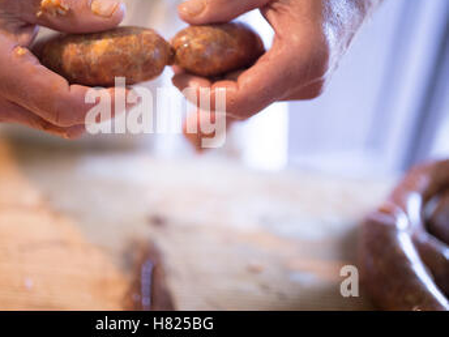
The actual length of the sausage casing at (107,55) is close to 9.0 centimeters.
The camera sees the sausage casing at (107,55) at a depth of 43.8 centimeters.
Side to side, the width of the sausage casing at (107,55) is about 3.7 centimeters.
